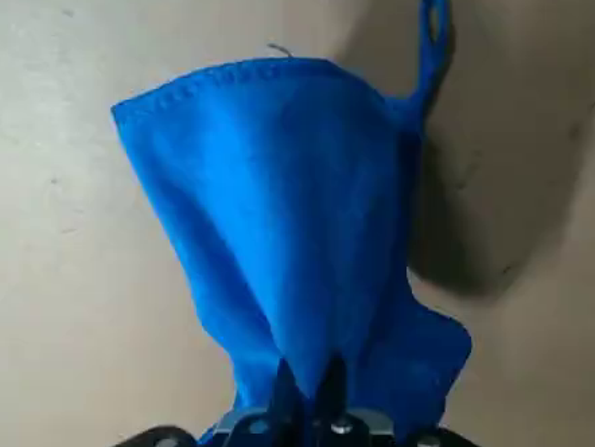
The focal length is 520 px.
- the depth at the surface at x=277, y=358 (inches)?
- I'd estimate 5.9 in.
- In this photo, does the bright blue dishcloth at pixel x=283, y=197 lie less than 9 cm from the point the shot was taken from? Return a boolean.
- false
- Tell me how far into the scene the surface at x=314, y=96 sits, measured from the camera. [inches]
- That's 5.5 in.
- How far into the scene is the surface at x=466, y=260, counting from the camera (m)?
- That's 0.256 m.
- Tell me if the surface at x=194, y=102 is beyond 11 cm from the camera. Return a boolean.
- true
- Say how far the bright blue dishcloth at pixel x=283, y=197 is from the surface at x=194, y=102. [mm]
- Somewhere around 33 mm.
